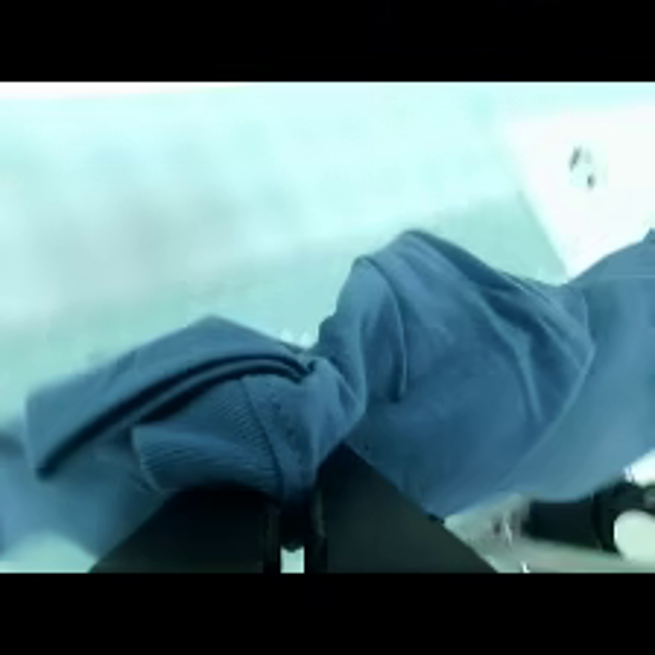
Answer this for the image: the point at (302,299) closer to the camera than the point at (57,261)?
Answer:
No.
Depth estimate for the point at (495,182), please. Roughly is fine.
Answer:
0.83 m.
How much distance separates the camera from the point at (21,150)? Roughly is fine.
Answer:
0.55 m.
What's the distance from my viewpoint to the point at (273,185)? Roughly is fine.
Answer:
0.66 m.
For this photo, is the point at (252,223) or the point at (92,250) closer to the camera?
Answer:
The point at (92,250).
